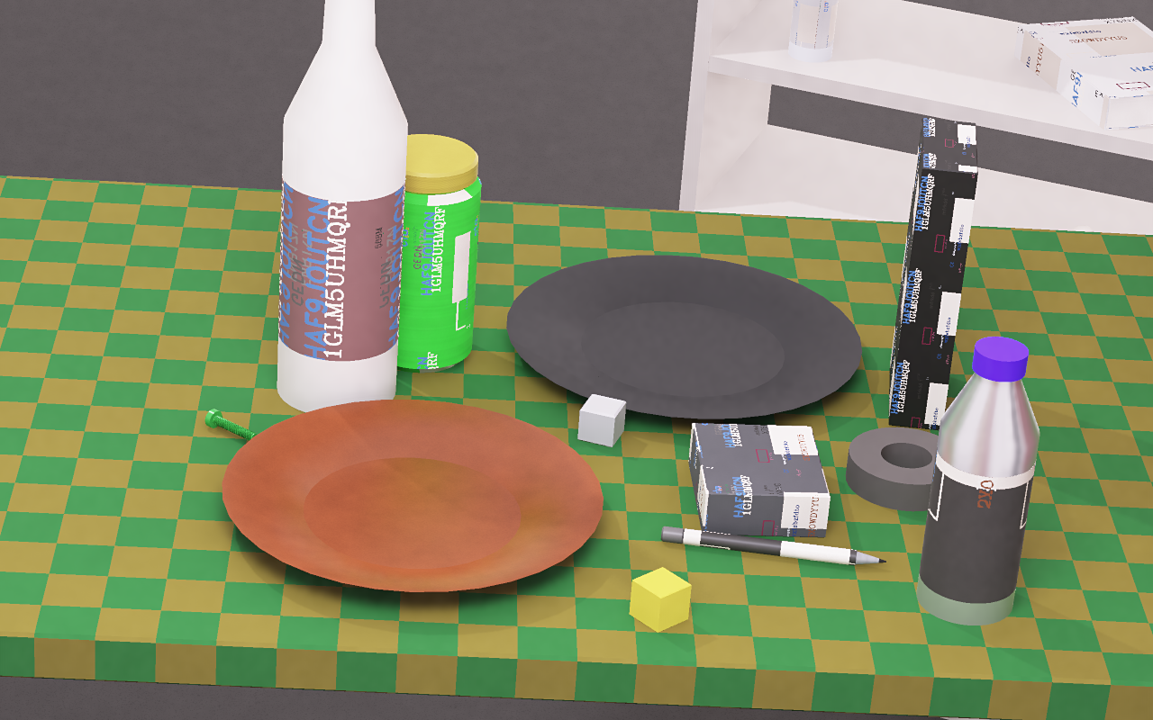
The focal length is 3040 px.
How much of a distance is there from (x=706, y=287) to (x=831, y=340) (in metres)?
0.110

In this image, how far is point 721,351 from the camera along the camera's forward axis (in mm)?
2023

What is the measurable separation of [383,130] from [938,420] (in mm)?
407

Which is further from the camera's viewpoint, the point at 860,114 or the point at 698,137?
the point at 860,114

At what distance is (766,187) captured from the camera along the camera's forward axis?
3.222m

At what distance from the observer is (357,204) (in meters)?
1.849

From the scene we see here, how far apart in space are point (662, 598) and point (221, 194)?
0.630m

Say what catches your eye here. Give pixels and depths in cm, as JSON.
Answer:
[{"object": "bottle", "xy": [980, 491], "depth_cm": 170.8}, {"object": "jar", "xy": [438, 254], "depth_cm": 193.1}]

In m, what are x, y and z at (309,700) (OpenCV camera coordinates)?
(-0.287, 0.366, 3.262)

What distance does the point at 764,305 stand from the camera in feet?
6.813

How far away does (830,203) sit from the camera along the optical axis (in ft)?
10.486

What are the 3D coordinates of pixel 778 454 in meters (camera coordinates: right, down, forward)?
(0.123, 0.058, 1.851)

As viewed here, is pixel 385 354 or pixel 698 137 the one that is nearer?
pixel 385 354

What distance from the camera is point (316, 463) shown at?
184.7 centimetres

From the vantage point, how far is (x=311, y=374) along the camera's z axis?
1905 millimetres

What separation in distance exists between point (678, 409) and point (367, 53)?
304mm

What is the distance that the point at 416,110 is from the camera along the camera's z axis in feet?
15.431
